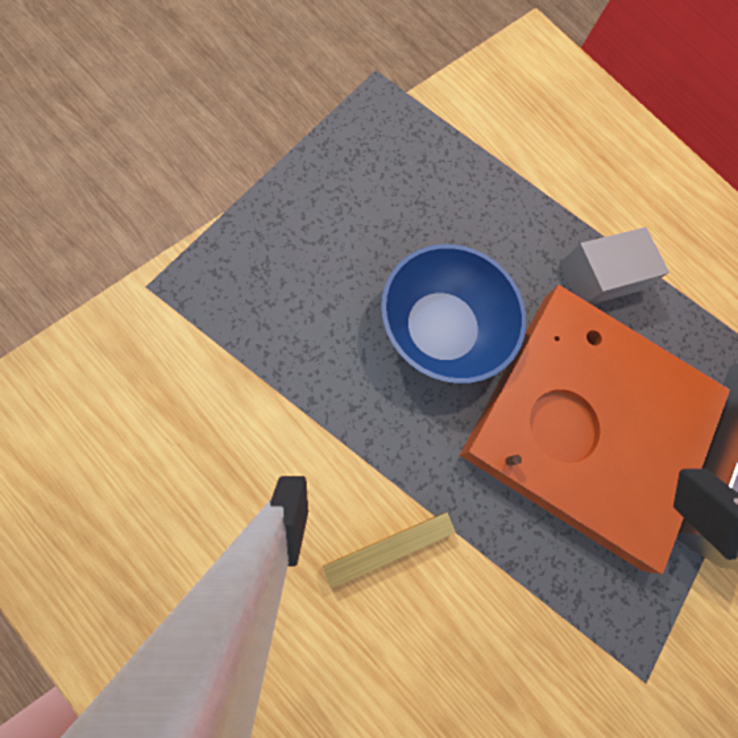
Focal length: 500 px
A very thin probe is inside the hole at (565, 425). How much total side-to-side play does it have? 0.048 m
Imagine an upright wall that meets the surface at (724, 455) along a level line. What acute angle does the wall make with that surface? 0°
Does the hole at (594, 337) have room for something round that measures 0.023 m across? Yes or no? no
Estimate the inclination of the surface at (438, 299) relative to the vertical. 89°
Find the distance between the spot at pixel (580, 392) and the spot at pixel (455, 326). 0.094 m
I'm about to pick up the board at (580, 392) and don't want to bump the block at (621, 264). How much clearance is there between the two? 0.007 m
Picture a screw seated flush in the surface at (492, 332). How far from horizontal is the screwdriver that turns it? 44°
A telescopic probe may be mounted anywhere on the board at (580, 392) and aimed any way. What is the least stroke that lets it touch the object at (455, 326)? 0.009 m
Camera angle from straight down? 18°
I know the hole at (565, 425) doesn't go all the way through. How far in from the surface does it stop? 0.007 m
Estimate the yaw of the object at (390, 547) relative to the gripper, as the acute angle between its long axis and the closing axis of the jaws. 21°
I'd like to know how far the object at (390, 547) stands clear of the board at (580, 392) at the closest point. 0.037 m
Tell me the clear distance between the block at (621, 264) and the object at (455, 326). 0.060 m
